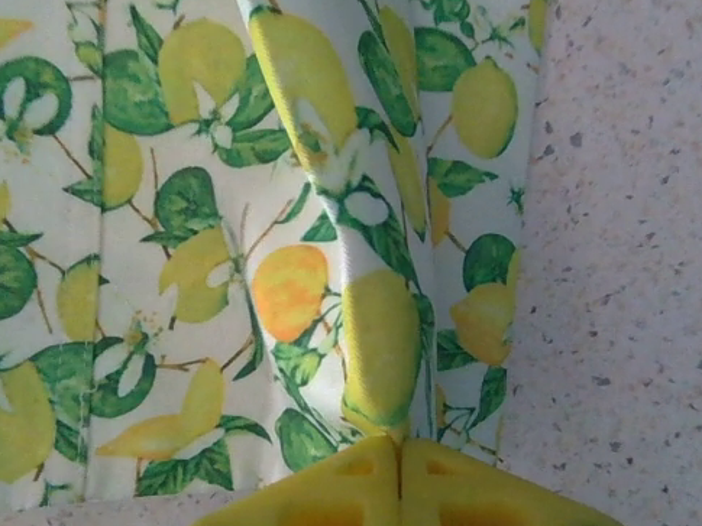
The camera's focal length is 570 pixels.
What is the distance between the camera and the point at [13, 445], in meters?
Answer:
0.165 meters
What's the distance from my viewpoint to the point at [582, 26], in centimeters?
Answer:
16.0 centimeters
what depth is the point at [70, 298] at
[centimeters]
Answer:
16.1 centimeters
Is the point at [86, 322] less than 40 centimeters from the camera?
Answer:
yes
